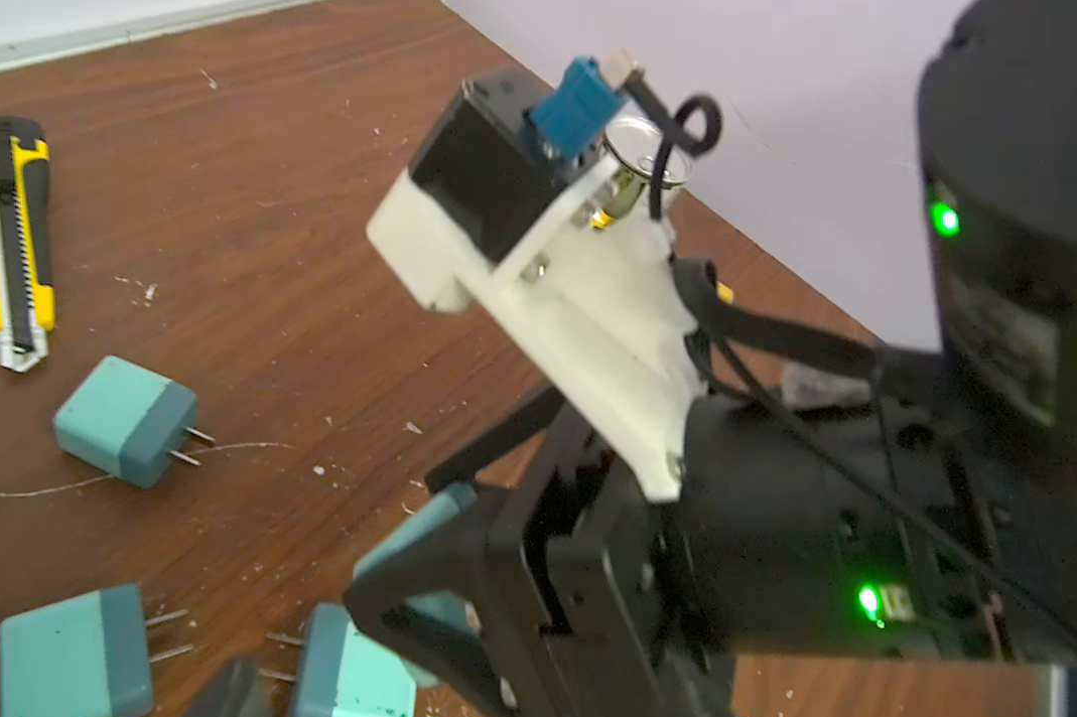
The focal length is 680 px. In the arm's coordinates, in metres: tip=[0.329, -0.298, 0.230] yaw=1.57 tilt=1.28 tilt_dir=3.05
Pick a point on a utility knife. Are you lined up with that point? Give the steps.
Utility knife: pixel (9, 241)
Where the gripper would land, going straight down: below the image
Offset right in the image ≈ -0.177 m
Offset up in the image ≈ 0.228 m
Image right, in the arm's axes = (cos(yaw), sin(yaw)) = (cos(1.57), sin(1.57)) = (0.001, 1.000)
Image up, in the arm's axes = (-sin(yaw), cos(yaw)) = (-1.000, 0.001)
Move = offset right * image right + offset up * image up = -0.177 * (0.001, 1.000) + 0.228 * (-1.000, 0.001) = (-0.228, -0.177) m
Target = tip + move = (0.329, -0.298) + (-0.228, -0.177) = (0.101, -0.475) m
Distance to move = sqrt((-0.228)^2 + (-0.177)^2) = 0.289 m
Lined up (within 0.02 m)? 0.289 >= 0.02, so no
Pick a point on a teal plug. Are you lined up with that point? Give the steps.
Teal plug: pixel (125, 420)
Where the gripper would land, going straight down: below the image
Offset right in the image ≈ -0.093 m
Offset up in the image ≈ 0.140 m
Image right, in the arm's axes = (cos(yaw), sin(yaw)) = (cos(1.57), sin(1.57)) = (0.001, 1.000)
Image up, in the arm's axes = (-sin(yaw), cos(yaw)) = (-1.000, 0.001)
Move = offset right * image right + offset up * image up = -0.093 * (0.001, 1.000) + 0.140 * (-1.000, 0.001) = (-0.140, -0.093) m
Target = tip + move = (0.329, -0.298) + (-0.140, -0.093) = (0.189, -0.391) m
Distance to move = sqrt((-0.140)^2 + (-0.093)^2) = 0.168 m
Lined up (within 0.02 m)? 0.168 >= 0.02, so no
